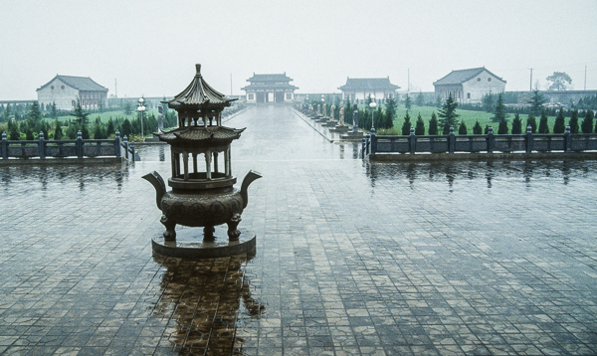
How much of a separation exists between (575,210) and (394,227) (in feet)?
13.2

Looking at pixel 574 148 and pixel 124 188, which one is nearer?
pixel 124 188

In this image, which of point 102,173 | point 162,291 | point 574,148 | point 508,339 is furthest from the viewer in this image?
point 574,148

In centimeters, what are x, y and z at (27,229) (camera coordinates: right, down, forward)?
(-477, 90, 958)

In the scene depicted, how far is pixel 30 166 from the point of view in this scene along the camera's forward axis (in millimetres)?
18391

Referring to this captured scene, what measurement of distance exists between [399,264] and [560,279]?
2003mm

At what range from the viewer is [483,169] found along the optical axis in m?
16.9

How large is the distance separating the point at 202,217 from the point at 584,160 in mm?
15994

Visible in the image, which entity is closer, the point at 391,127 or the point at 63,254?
the point at 63,254

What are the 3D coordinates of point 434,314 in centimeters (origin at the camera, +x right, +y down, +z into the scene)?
(143, 144, 573)

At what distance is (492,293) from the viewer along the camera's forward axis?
6.32 meters

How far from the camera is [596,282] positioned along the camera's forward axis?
666 cm

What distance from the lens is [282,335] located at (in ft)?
17.3

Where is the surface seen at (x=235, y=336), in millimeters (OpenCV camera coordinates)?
(-609, 1529, 5242)

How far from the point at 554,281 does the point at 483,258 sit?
1.14 meters

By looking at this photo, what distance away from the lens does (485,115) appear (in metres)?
54.8

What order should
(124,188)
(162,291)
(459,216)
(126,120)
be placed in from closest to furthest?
1. (162,291)
2. (459,216)
3. (124,188)
4. (126,120)

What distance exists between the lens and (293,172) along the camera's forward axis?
16.5m

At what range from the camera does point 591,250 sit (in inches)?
317

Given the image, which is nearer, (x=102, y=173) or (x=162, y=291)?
(x=162, y=291)

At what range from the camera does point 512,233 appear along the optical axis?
904 cm

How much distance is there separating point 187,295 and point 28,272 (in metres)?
2.45

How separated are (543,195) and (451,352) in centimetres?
865
